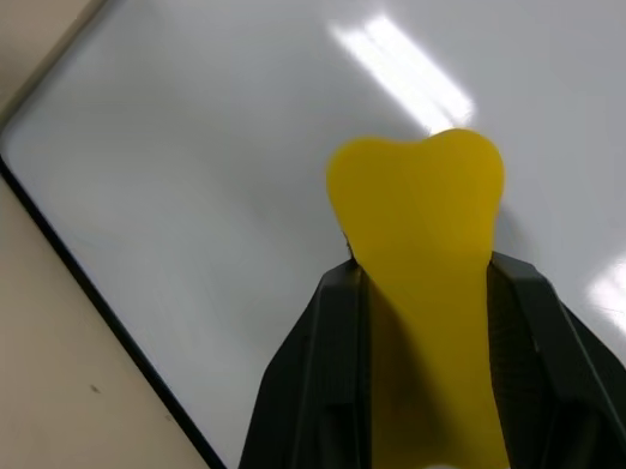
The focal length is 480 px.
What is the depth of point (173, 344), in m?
0.149
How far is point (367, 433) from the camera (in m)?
0.068
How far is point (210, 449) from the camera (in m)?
0.144
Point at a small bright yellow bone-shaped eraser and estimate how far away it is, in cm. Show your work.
Location: (414, 203)
Opposite edges: (413, 143), (431, 465)
Apparent size = √((431 - 413)² + (465 - 143)²) = 323 px
Physical size ≈ 6.4 cm
Distance = focal length · physical size / apparent size = 480 · 6.4 / 323 = 9.5 cm
